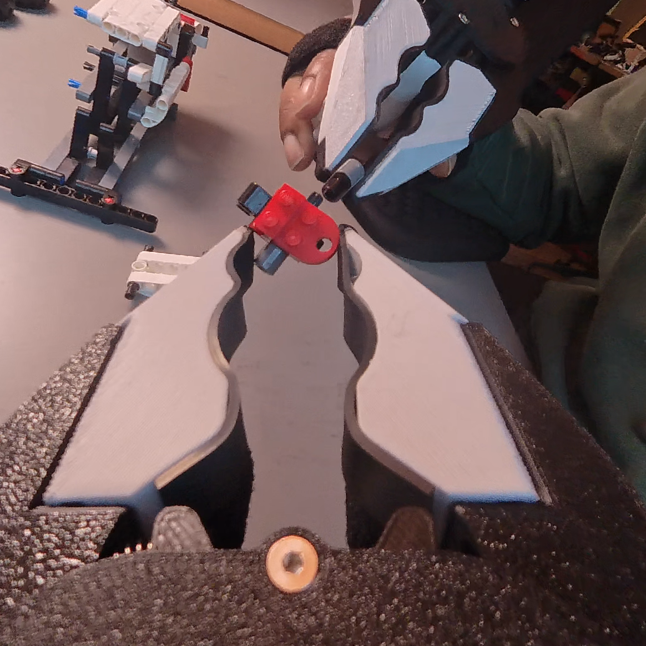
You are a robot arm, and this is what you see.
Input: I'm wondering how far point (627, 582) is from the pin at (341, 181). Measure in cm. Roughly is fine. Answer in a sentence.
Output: The vector from the pin at (341, 181) to point (627, 582) has a length of 11 cm.
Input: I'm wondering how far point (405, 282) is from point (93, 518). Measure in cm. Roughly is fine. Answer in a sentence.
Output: The vector from point (93, 518) to point (405, 282) has a length of 8 cm.
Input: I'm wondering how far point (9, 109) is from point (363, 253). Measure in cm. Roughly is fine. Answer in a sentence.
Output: The vector from point (363, 253) to point (9, 109) has a length of 30 cm.
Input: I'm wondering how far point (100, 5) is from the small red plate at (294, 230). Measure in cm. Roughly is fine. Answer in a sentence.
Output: The vector from the small red plate at (294, 230) to point (100, 5) has a length of 23 cm.
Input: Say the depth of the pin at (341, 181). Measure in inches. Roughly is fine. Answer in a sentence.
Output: The camera sees the pin at (341, 181) at a depth of 5 in.
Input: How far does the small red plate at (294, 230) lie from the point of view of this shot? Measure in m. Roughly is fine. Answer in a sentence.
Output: Measured from the camera, the small red plate at (294, 230) is 0.13 m away.
